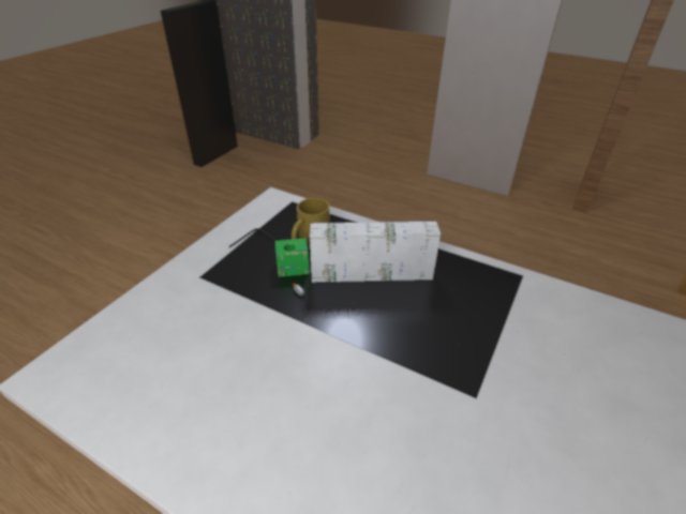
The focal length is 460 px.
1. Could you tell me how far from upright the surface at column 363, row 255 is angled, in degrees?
0
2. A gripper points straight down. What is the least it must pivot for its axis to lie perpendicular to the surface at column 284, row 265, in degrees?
90
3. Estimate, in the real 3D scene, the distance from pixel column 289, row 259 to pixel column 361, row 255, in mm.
141
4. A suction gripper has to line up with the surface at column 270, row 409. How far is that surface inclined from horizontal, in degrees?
0
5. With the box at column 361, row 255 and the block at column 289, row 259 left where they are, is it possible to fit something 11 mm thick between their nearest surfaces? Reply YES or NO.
NO.
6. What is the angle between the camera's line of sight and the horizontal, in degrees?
39
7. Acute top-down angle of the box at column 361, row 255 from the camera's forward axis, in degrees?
87
